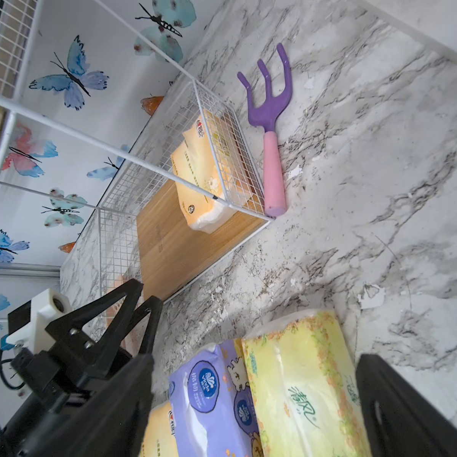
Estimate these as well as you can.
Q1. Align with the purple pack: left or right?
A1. Left

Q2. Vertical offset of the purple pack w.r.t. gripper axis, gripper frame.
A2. Down: 18.4 cm

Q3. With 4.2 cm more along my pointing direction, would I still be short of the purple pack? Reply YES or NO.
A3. YES

